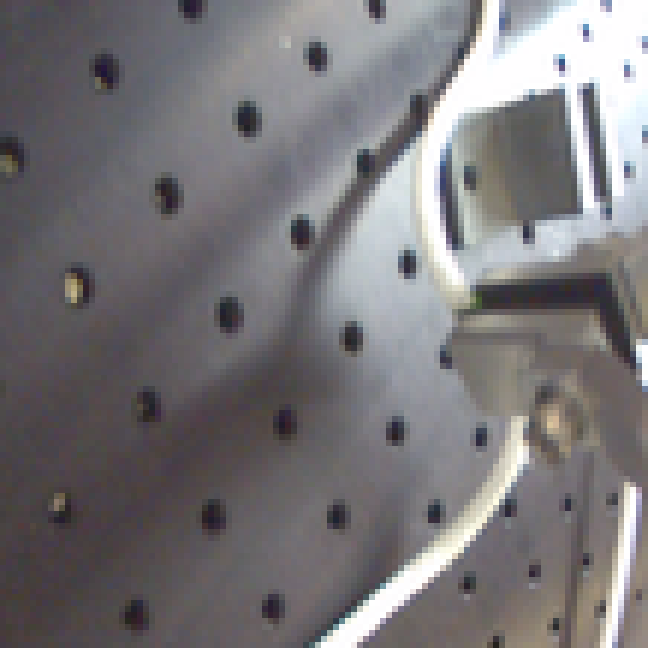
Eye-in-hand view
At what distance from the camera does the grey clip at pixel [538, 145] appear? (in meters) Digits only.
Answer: 0.180
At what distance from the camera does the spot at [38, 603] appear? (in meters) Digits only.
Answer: 0.118
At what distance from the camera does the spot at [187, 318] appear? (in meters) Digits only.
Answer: 0.137
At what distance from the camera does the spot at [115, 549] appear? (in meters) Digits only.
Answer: 0.128
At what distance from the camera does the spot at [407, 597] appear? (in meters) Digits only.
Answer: 0.162
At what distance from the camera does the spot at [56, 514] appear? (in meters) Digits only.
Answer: 0.124
